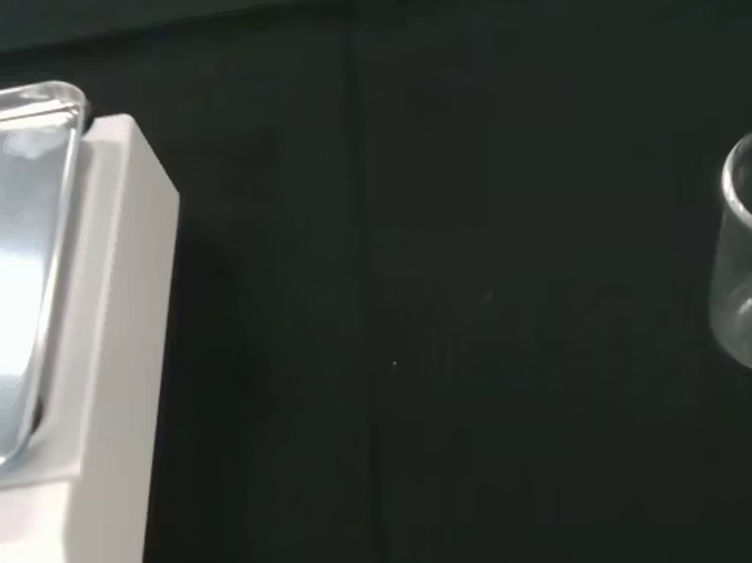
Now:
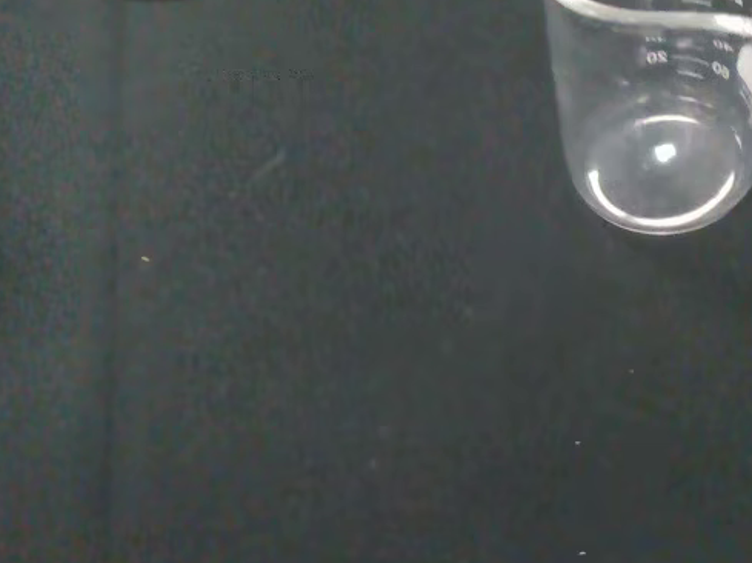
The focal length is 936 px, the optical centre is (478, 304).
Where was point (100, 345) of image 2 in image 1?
[361, 422]
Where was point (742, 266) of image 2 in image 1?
out of view
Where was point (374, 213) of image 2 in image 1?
[561, 341]
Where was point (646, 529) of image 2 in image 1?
out of view
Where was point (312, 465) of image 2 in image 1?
[524, 520]
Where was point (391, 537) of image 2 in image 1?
out of view
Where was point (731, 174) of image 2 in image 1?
out of view
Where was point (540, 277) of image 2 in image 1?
[688, 398]
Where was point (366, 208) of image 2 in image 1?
[555, 338]
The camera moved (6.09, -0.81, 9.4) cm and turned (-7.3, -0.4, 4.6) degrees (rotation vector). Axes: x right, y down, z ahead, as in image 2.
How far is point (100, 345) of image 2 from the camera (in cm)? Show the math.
Match in image 1: (361, 422)
Lens distortion: small
Without the rotation = (361, 422) rotated by (7.3, 0.4, -4.6) degrees = (374, 311)
Shift in x = 374 - 100 = 274 px
Pixels from centre = 374 - 478 = -104 px
Depth = (focal length * move right - pixels from centre * move ahead) / shift = (936 * 6.09 - (-104) * 9.4) / 274 = (5700.24 - (-977.6)) / 274 = 6677.84 / 274 = 24.4 cm
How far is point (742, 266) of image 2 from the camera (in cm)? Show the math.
Match in image 1: out of view, so can't triangulate
Depth ≈ 23.0 cm
